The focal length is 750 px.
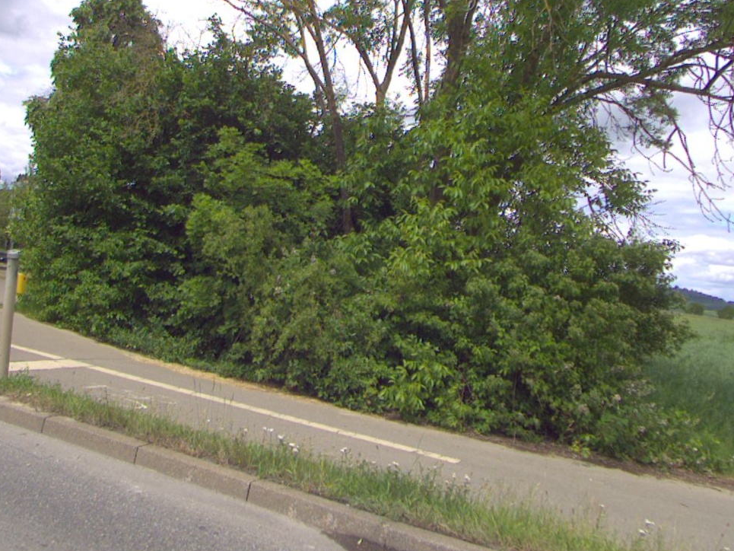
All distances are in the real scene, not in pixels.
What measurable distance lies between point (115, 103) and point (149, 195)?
1770mm

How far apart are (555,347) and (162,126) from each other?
7891 millimetres

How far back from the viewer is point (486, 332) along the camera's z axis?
1065 centimetres

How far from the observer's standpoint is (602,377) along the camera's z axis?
1044cm

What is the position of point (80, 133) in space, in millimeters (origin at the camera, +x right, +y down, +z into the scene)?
(-5572, -2659, 14095)

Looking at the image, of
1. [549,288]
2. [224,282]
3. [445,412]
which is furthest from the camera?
[224,282]

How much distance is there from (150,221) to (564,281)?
7344mm

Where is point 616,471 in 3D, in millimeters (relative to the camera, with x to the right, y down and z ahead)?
(2941, 2241, 9299)

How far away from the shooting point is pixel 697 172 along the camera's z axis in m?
10.1

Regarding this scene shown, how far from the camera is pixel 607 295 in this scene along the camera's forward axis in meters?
10.6

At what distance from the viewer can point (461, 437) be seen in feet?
32.2

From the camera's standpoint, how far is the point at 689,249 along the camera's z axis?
10809mm

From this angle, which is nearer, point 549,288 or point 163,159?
point 549,288

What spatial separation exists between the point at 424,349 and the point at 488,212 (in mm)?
2727

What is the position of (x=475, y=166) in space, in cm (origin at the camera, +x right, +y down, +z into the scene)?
(164, -161, 1181)

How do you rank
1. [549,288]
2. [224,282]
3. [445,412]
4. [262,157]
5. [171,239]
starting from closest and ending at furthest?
[445,412] → [549,288] → [224,282] → [171,239] → [262,157]

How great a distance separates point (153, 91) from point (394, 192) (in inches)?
213

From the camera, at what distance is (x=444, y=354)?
36.3 ft

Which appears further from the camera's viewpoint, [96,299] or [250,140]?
[250,140]

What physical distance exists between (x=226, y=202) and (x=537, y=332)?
209 inches

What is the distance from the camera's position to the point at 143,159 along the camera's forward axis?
12.7 meters

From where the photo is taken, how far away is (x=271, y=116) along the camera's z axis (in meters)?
13.4

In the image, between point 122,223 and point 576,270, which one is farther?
point 122,223
